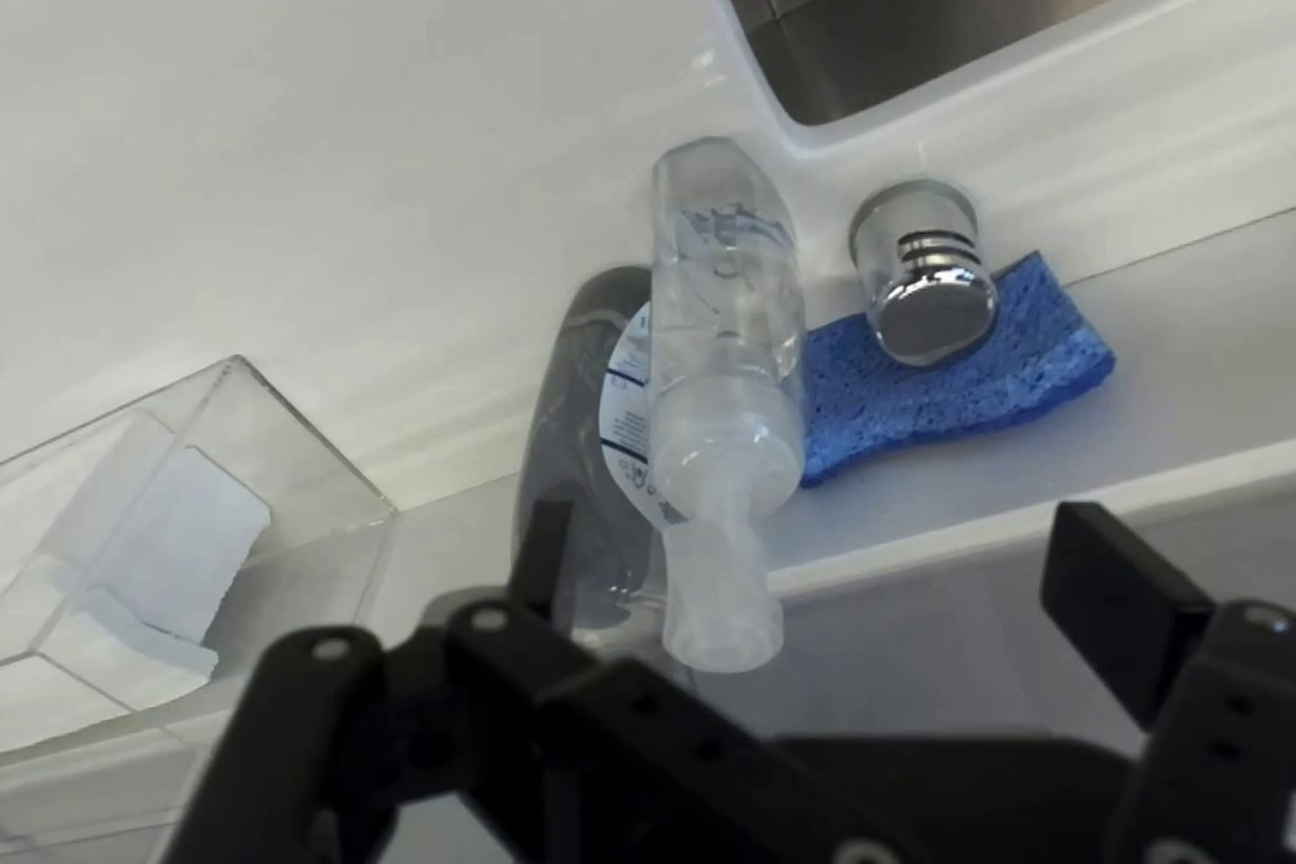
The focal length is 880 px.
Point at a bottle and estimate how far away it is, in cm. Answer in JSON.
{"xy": [725, 373], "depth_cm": 23.7}
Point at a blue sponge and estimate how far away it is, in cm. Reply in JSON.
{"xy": [885, 406], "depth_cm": 30.4}
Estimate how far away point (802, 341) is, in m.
0.27
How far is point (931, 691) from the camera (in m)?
0.27
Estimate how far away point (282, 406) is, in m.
0.41
